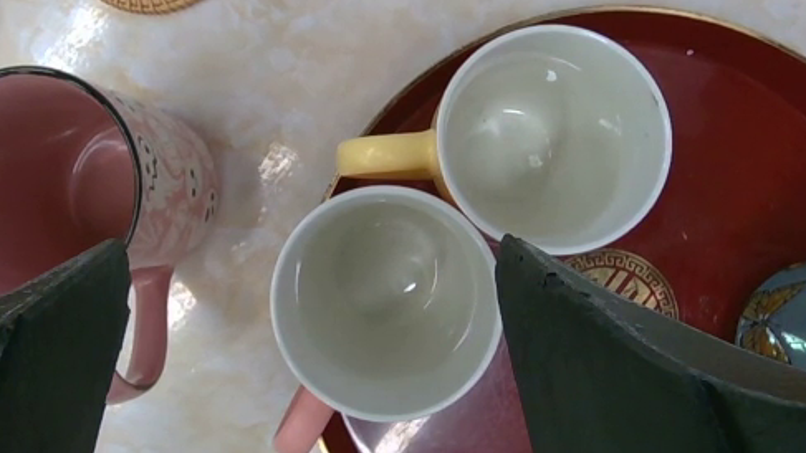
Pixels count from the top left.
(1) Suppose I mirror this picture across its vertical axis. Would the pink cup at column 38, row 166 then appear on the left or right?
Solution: right
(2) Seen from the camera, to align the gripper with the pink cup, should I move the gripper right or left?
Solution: left
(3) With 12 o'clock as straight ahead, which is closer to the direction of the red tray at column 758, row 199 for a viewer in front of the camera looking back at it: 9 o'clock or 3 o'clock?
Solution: 9 o'clock
